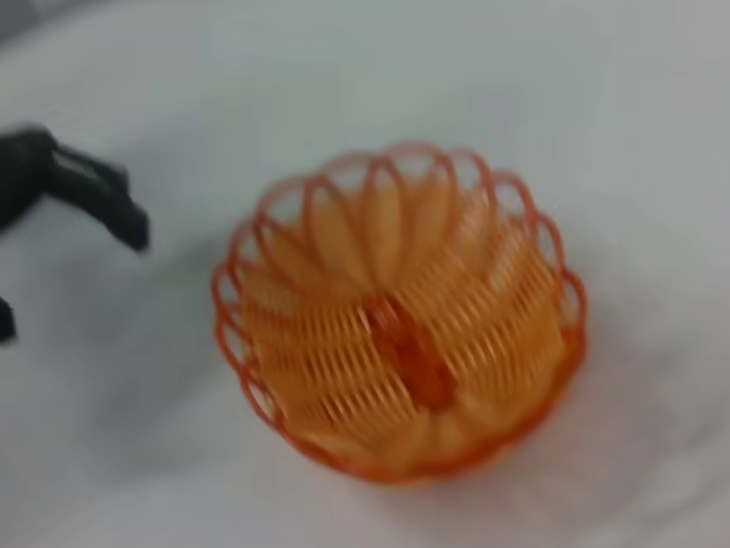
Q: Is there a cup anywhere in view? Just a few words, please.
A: No, no cup in view.
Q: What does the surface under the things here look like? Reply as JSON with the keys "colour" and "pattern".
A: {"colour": "whitish grey", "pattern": "plain"}
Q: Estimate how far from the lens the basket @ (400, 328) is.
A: approx. 0.382 m
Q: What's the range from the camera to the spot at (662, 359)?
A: approx. 0.343 m
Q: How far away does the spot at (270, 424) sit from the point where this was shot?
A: approx. 0.360 m
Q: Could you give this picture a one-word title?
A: Basket
